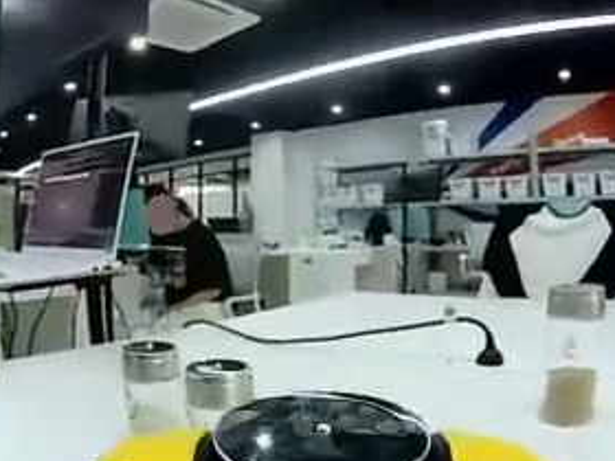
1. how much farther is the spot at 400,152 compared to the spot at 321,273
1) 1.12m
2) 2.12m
2
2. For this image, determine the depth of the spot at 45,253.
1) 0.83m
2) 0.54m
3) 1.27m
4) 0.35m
1
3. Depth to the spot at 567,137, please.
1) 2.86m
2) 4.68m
2
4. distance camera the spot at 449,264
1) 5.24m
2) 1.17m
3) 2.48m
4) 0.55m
1
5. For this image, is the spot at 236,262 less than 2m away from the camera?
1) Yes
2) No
2
